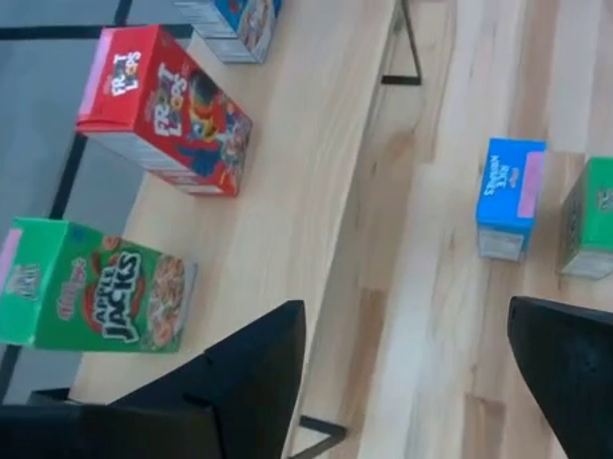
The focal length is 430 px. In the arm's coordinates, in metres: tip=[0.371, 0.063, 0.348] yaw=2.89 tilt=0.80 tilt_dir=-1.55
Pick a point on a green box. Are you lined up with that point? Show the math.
Green box: at (606, 204)
Where the gripper would land if it went straight down: (473, 402)
Error right in the picture ≈ 0.114 m
Error up in the picture ≈ 0.124 m
Picture right, in the arm's axes = (cos(yaw), sin(yaw)) = (cos(2.89), sin(2.89)) = (-0.969, 0.249)
Picture up, in the arm's axes = (-sin(yaw), cos(yaw)) = (-0.249, -0.969)
Move = error right · picture right + error up · picture up = 0.114 · (-0.969, 0.249) + 0.124 · (-0.249, -0.969) = (-0.141, -0.092) m
Goal = tip + move = (0.371, 0.063) + (-0.141, -0.092) = (0.230, -0.029) m
Distance to move = √((-0.141)² + (-0.092)²) = 0.168 m
Lined up (within 0.02 m)? 0.168 ≥ 0.02, so no
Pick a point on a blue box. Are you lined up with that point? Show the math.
Blue box: at (512, 180)
Where the gripper would land if it went straight down: (473, 402)
Error right in the picture ≈ 0.051 m
Error up in the picture ≈ 0.152 m
Picture right, in the arm's axes = (cos(yaw), sin(yaw)) = (cos(2.89), sin(2.89)) = (-0.969, 0.249)
Picture up, in the arm's axes = (-sin(yaw), cos(yaw)) = (-0.249, -0.969)
Move = error right · picture right + error up · picture up = 0.051 · (-0.969, 0.249) + 0.152 · (-0.249, -0.969) = (-0.087, -0.135) m
Goal = tip + move = (0.371, 0.063) + (-0.087, -0.135) = (0.284, -0.072) m
Distance to move = √((-0.087)² + (-0.135)²) = 0.161 m
Lined up (within 0.02 m)? 0.161 ≥ 0.02, so no
